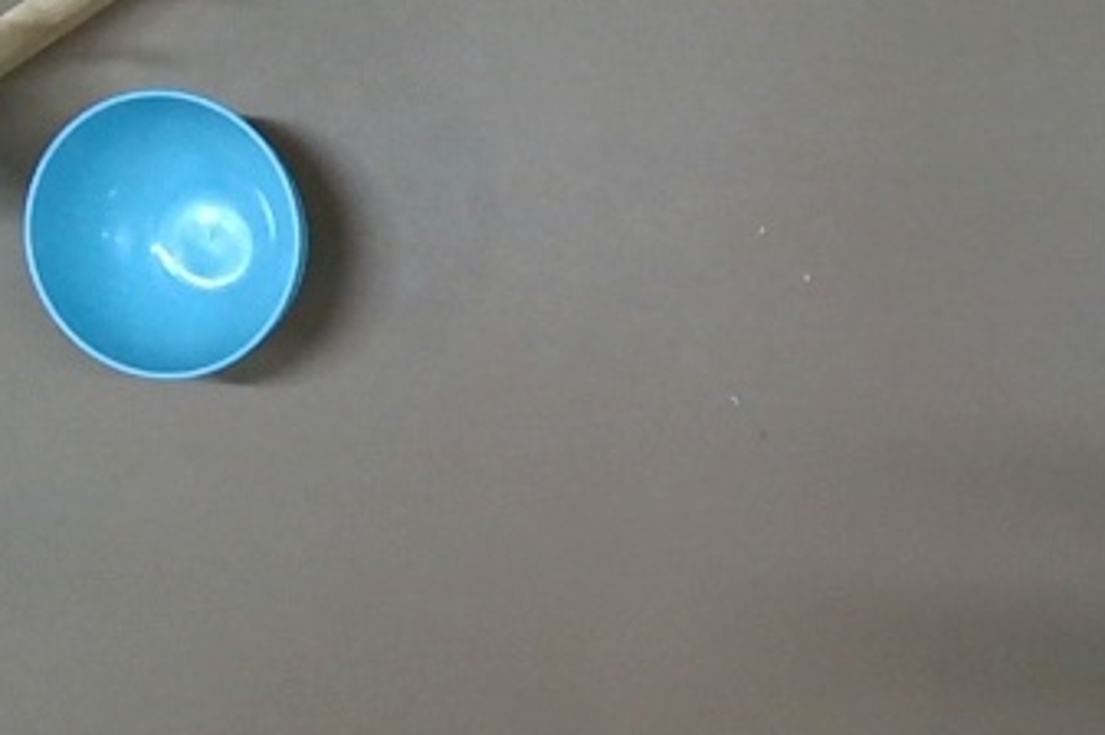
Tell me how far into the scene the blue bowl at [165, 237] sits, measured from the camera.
634 mm
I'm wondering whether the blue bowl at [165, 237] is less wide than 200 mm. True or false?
true
